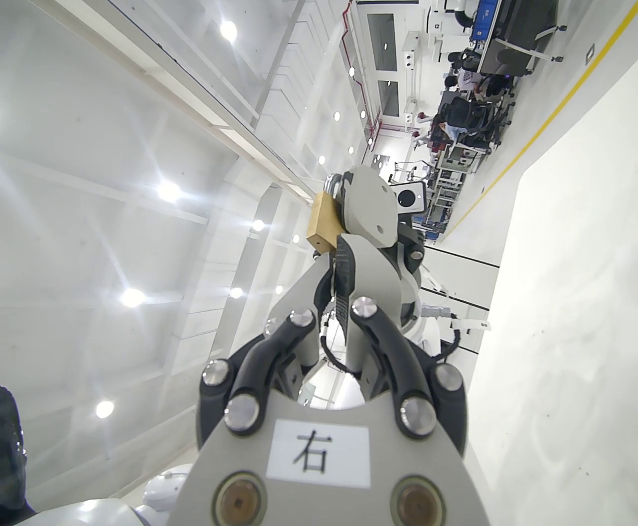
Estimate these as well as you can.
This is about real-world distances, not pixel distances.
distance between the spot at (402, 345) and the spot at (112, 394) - 4.47 m
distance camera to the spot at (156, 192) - 2.89 m
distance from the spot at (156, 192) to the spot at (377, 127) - 6.15 m
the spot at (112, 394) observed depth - 2.95 m
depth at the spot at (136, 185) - 2.67 m
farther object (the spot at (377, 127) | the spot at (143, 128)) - The spot at (377, 127)
